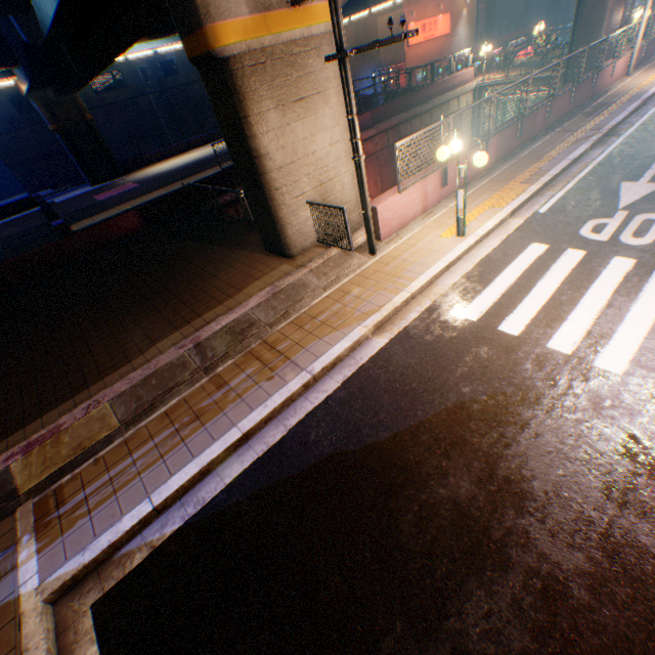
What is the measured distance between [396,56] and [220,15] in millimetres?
33248

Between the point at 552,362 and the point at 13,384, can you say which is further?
the point at 13,384

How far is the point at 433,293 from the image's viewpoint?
7.11 m

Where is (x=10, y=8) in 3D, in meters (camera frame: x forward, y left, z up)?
(11.02, 10.66, 10.73)

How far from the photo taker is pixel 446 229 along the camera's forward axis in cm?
875

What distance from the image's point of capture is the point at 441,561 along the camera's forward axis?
139 inches

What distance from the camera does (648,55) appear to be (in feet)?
60.4

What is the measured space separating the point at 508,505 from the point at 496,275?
4848mm

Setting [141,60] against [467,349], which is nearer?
[467,349]

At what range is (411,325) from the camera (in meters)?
6.48

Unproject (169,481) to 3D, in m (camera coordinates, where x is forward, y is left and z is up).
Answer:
(4.79, 2.31, -2.25)

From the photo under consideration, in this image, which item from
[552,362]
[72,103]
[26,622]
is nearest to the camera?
[26,622]

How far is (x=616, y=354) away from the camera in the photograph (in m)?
4.96

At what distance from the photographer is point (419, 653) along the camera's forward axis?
304cm

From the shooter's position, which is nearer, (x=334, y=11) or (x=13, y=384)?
(x=334, y=11)

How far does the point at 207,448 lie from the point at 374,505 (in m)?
2.66

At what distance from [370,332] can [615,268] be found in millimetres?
4946

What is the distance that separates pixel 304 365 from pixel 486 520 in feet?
11.6

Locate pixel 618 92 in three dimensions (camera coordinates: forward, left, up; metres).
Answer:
(15.10, -13.43, 10.83)

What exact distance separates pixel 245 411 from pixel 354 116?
240 inches

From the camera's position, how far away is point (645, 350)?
4906 millimetres

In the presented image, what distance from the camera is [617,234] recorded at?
7.23 m

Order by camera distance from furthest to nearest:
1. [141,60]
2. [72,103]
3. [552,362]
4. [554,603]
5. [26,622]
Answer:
[141,60], [72,103], [552,362], [26,622], [554,603]
